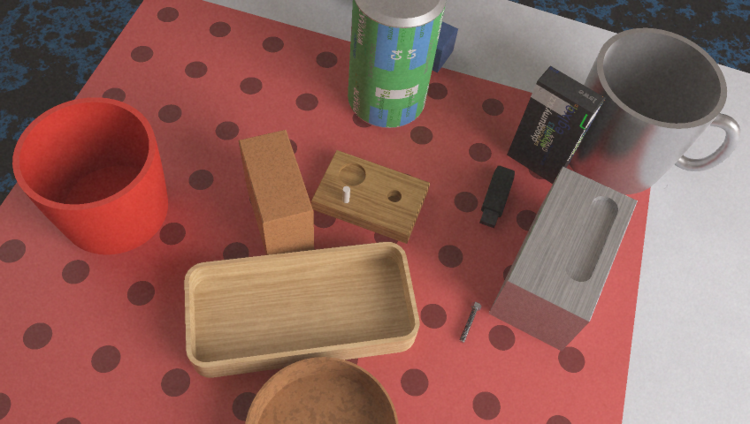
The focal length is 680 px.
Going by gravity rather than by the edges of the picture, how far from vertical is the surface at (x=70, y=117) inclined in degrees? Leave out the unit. 3
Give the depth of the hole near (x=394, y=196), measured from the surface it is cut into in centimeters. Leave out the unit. 0.9
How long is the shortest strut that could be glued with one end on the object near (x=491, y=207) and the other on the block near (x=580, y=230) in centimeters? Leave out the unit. 2.4
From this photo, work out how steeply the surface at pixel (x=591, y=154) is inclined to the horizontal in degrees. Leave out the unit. 86
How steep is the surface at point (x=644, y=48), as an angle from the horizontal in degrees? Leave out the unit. 89
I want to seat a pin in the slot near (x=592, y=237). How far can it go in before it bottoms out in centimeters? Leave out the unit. 0.5
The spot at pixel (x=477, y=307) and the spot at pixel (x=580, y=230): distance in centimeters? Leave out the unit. 9.0
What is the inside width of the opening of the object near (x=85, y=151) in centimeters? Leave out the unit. 8.2
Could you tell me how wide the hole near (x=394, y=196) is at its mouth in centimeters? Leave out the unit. 1.1
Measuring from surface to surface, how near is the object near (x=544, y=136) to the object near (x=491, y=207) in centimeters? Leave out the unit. 1.4
